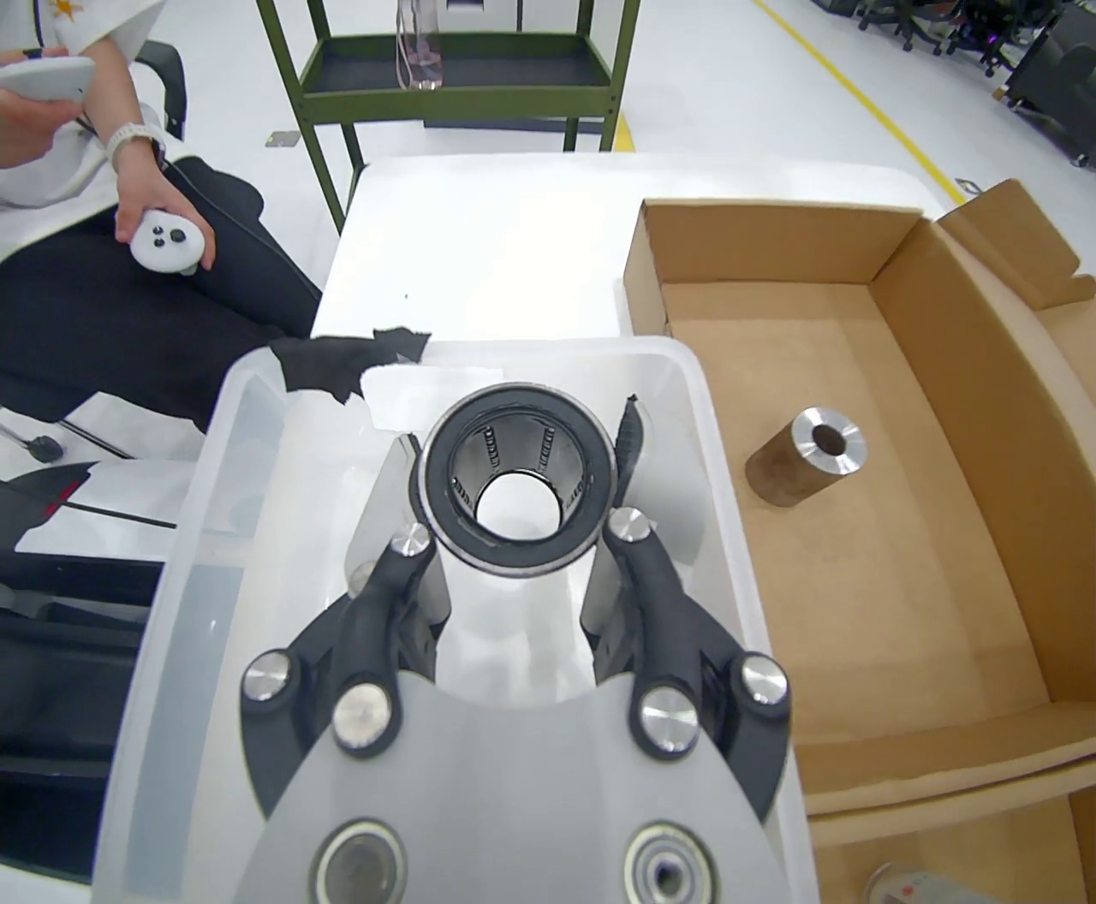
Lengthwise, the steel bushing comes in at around 6 cm.
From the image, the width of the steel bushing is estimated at 4 cm.
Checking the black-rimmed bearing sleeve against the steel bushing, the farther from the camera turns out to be the steel bushing.
